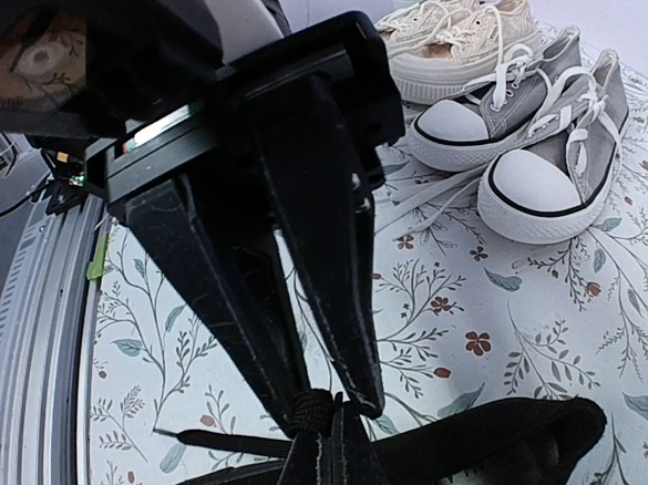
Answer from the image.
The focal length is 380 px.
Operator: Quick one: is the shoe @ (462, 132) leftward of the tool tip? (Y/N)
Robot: N
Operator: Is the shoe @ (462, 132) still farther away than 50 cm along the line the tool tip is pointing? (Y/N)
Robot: N
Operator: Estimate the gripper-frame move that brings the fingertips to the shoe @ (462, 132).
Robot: Move the gripper 10.8 cm to the right, 3.2 cm up and 22.7 cm forward.
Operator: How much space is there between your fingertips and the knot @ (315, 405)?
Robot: Close to 1.1 cm.
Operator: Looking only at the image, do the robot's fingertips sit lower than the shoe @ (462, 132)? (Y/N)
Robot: Y.
